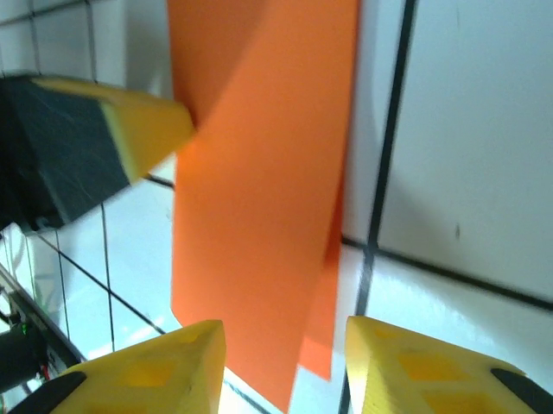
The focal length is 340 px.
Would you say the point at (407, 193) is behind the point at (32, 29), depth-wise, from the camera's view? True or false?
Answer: false
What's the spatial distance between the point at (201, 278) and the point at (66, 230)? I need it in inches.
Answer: approximately 7.6 inches
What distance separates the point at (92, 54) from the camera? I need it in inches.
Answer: approximately 8.4 inches
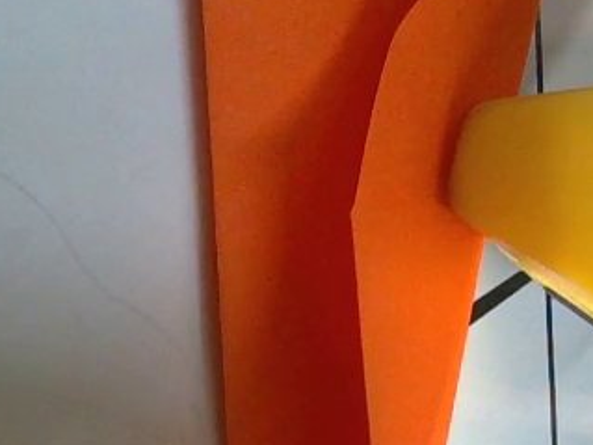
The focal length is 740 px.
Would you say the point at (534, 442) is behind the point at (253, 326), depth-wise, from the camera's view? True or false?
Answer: true
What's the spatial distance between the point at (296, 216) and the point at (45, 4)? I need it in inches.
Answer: approximately 1.4 inches
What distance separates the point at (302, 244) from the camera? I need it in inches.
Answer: approximately 3.5 inches
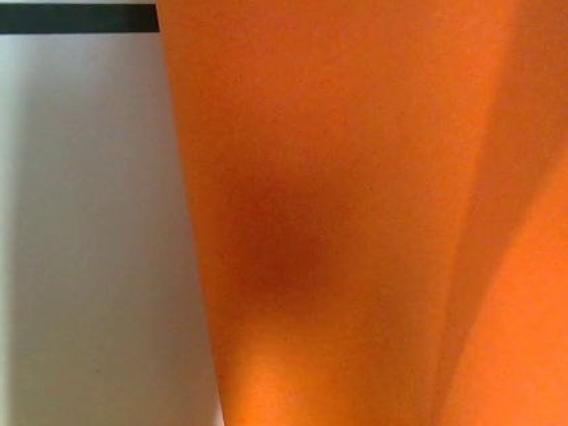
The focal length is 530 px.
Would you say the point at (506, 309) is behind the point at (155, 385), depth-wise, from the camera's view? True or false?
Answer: true
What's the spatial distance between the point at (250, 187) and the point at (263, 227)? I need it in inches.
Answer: approximately 0.3 inches
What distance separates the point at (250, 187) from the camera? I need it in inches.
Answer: approximately 3.3 inches
